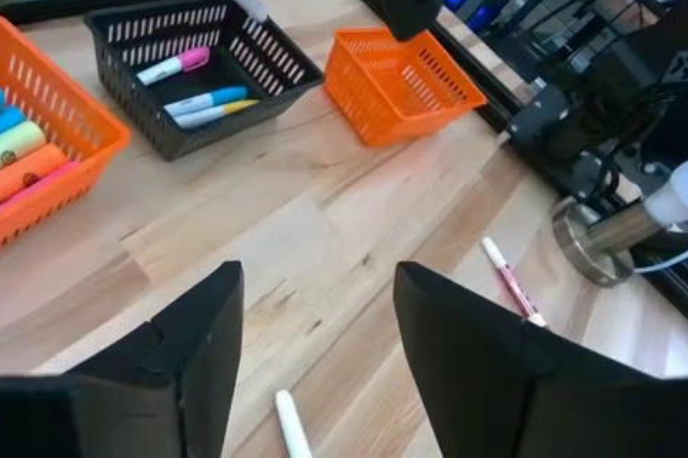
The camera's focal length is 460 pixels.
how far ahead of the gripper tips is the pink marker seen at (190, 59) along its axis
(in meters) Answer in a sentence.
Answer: The pink marker seen at (190, 59) lies ahead of the gripper tips, along the gripper axis, by 0.305 m.
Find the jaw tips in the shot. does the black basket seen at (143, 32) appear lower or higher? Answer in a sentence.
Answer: In the shot, the black basket seen at (143, 32) appears higher than the jaw tips.
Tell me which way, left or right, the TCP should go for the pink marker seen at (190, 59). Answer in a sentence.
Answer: In the photo, the pink marker seen at (190, 59) is found to the left of the gripper.
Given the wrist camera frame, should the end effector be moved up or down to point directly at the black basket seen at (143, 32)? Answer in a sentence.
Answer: The gripper, to aim squarely at the black basket seen at (143, 32), must move in the image up.
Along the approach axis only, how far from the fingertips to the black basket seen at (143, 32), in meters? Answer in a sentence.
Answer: In the pointing direction, the distance still to close between the jaws and the black basket seen at (143, 32) is 0.271 m.
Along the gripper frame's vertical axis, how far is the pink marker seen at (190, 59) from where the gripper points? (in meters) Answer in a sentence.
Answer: The TCP, moving up or down in the end effector's frame to center on the pink marker seen at (190, 59), needs to go 0.039 m up.
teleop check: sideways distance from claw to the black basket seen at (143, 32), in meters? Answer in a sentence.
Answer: With respect to the gripper tips, the lateral displacement of the black basket seen at (143, 32) is 0.114 m left.
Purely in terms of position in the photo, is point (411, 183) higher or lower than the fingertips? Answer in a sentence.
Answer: In the photo, point (411, 183) appears higher than the fingertips.
